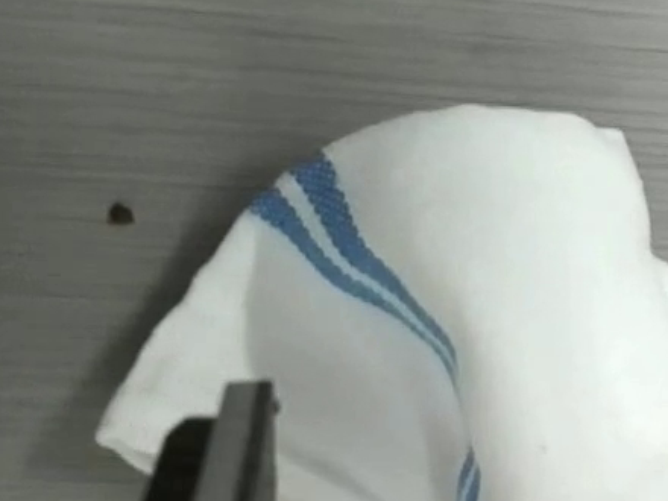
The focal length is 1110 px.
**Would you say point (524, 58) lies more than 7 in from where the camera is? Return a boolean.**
true

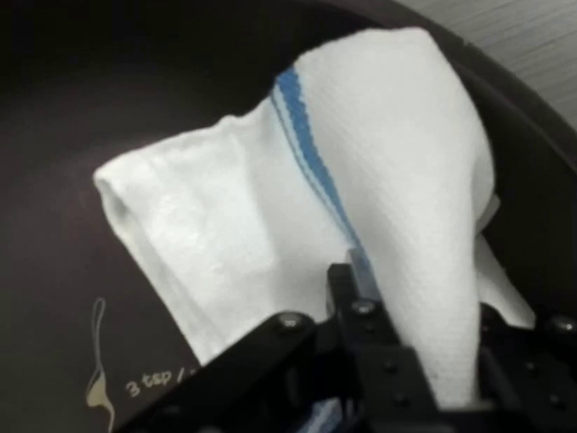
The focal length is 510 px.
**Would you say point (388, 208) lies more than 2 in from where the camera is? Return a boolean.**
true

